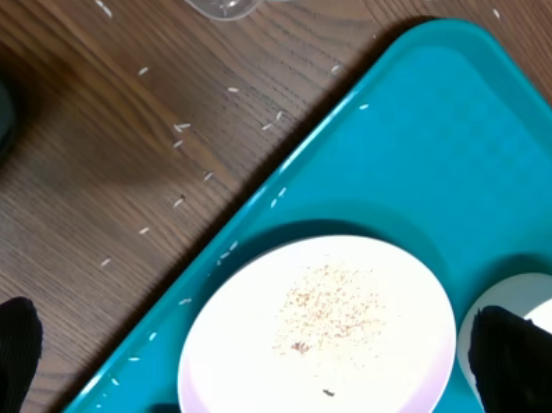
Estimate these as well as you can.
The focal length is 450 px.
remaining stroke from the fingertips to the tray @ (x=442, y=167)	195 millimetres
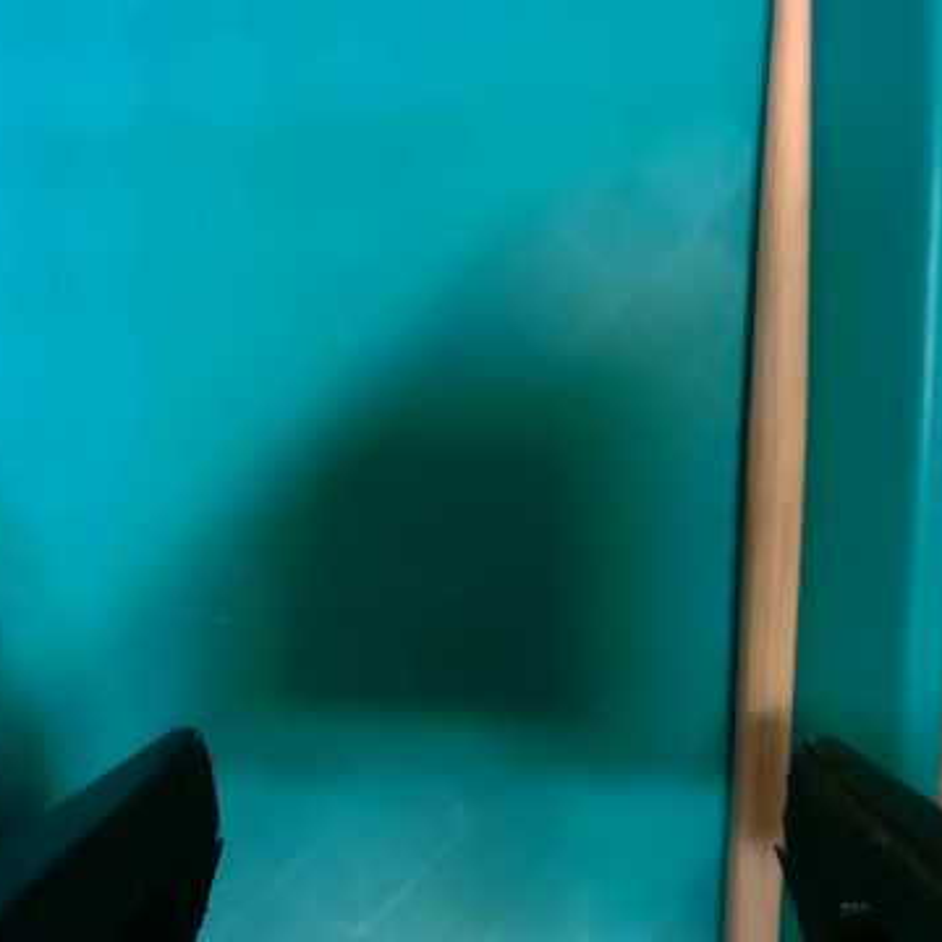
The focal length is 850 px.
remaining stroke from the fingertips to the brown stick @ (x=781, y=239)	38 millimetres
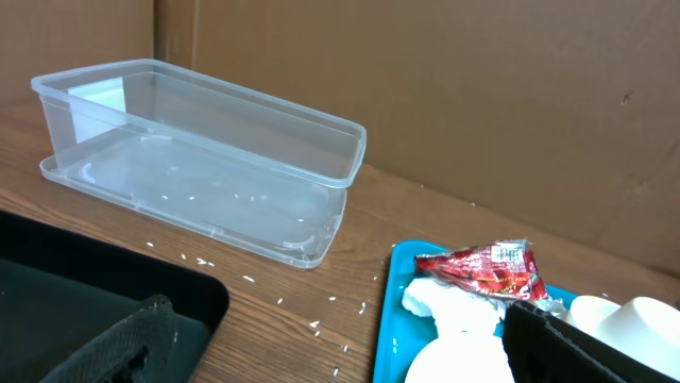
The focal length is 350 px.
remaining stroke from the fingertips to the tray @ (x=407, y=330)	158 millimetres
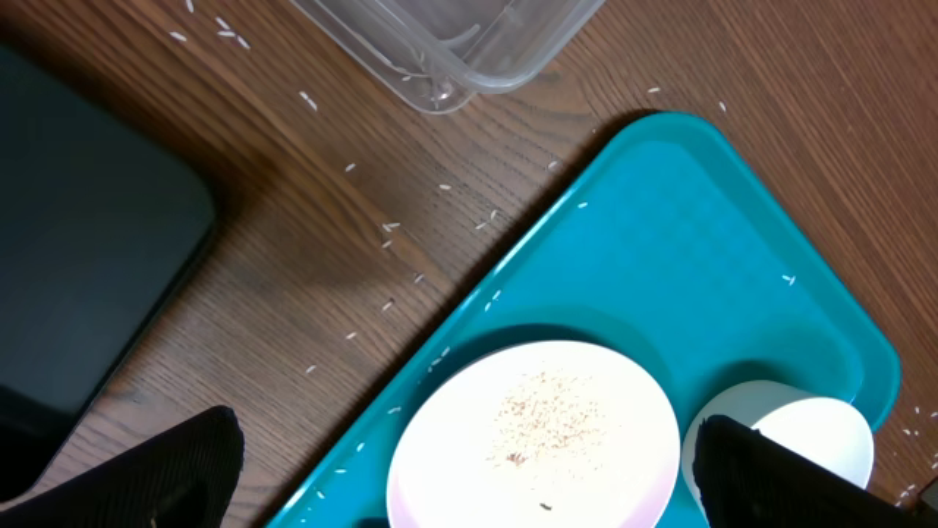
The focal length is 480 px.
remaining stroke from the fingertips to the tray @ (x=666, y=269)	195 millimetres
